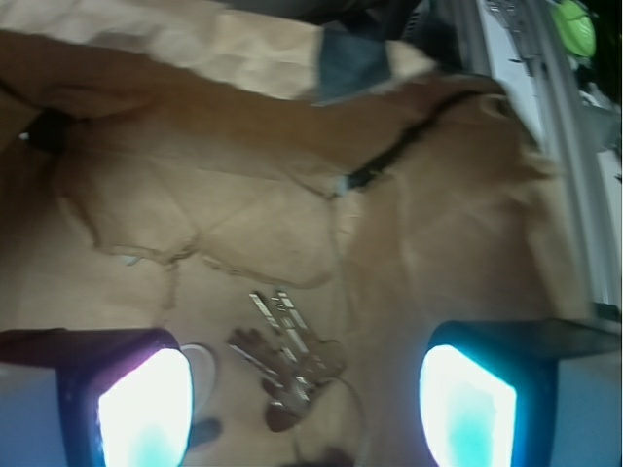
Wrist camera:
> what depth is the brown paper located at 244,224 at
Give it in meters. Tell me briefly.
Maybe 0.177 m.
> If you measured straight from the surface at 280,414 to the surface at 354,364 with a ruler, what would you get? Give it in meters. Tell me briefly.
My estimate is 0.046 m.
> which is deeper the silver keys located at 287,361 or the surface at 435,83
Tell me briefly.
The silver keys located at 287,361 is further.
